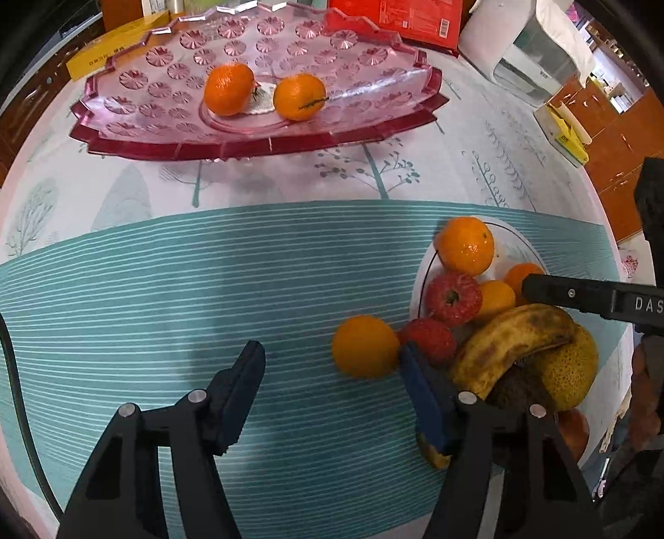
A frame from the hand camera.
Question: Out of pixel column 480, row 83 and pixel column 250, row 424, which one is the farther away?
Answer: pixel column 480, row 83

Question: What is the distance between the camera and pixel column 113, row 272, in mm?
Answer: ~120 millimetres

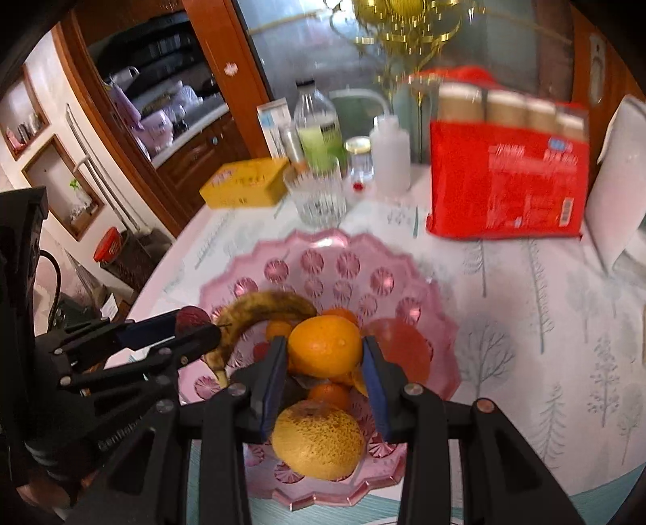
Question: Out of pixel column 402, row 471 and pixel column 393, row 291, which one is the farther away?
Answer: pixel column 393, row 291

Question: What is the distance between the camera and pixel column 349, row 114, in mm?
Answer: ~367 millimetres

